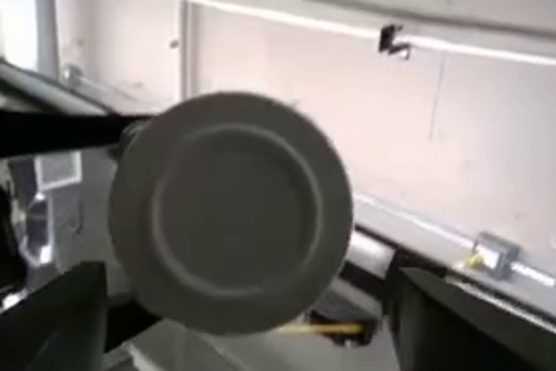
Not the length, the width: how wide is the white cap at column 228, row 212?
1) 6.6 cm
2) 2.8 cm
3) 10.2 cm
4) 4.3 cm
4)

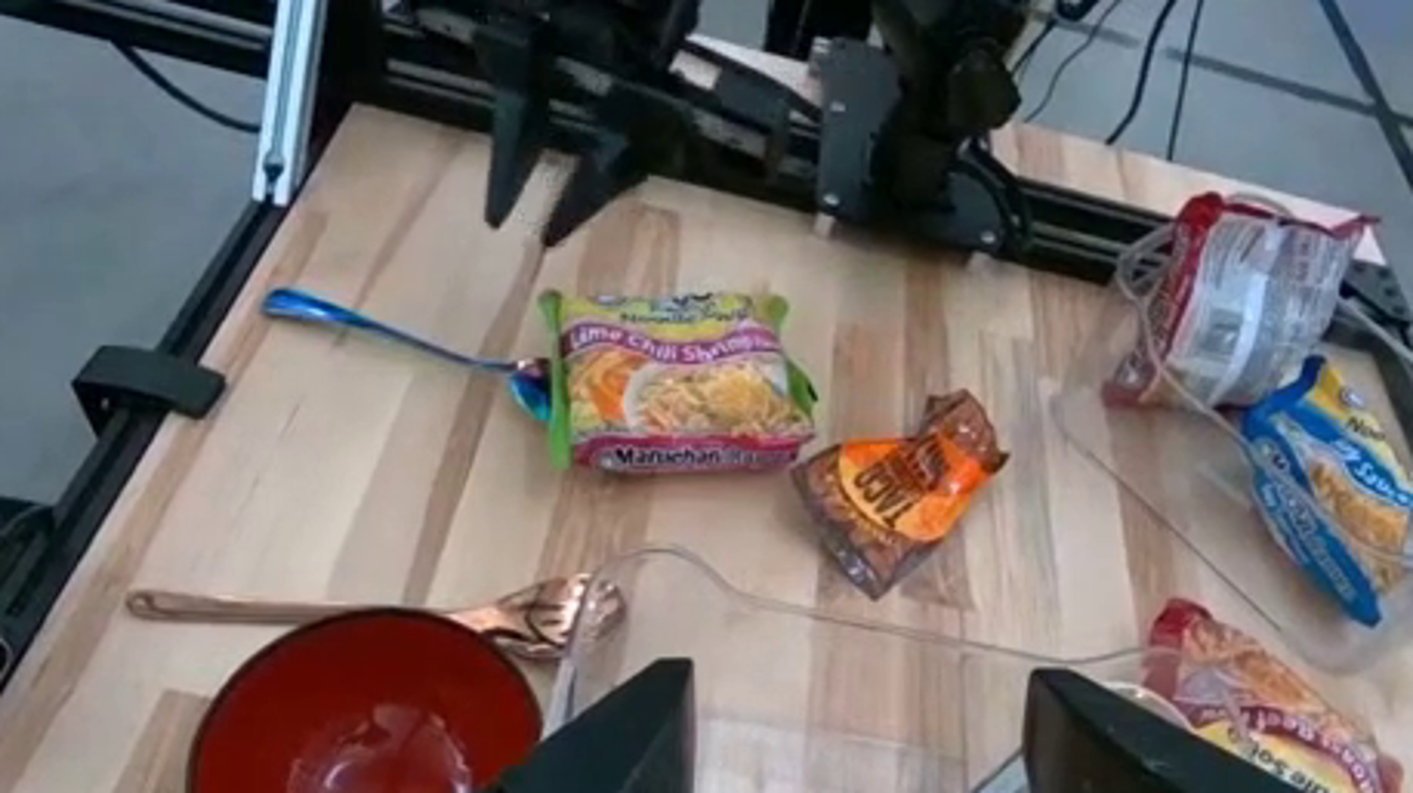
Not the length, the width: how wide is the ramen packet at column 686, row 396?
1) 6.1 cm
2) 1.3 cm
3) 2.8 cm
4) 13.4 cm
4)

